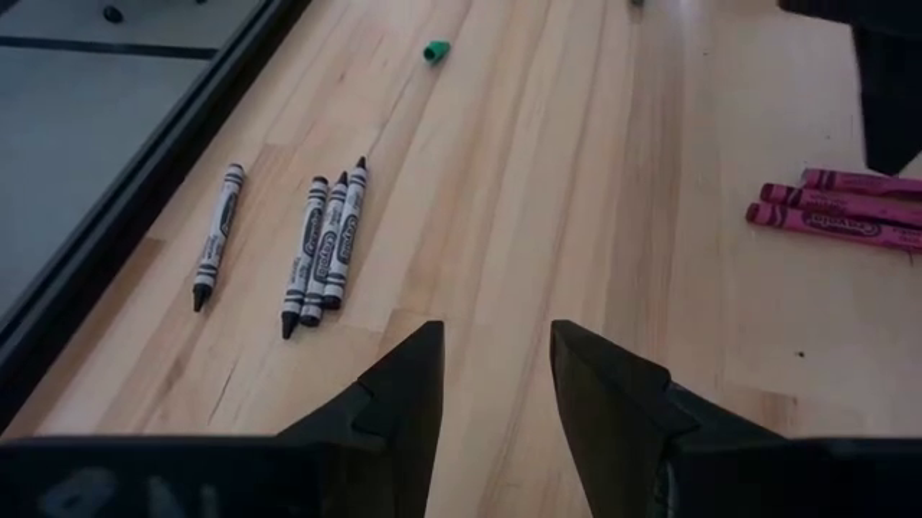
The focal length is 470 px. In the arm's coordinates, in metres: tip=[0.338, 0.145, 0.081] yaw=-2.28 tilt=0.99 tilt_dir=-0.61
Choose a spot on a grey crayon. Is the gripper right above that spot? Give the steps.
Grey crayon: at (334, 289)
Spot straight below the gripper: (525, 440)
Offset right in the picture ~ -0.081 m
Offset up in the picture ~ 0.066 m
Picture right, in the arm's axes = (cos(yaw), sin(yaw)) = (cos(-2.28), sin(-2.28)) = (-0.651, -0.759)
Picture up, in the arm's axes = (-sin(yaw), cos(yaw)) = (0.759, -0.651)
Move = offset right * picture right + offset up * picture up = -0.081 * (-0.651, -0.759) + 0.066 * (0.759, -0.651) = (0.103, 0.019) m
Target = tip + move = (0.338, 0.145) + (0.103, 0.019) = (0.441, 0.164) m
Length of the move = sqrt(0.103**2 + 0.019**2) = 0.105 m
Lined up (within 0.02 m)? 0.105 >= 0.02, so no
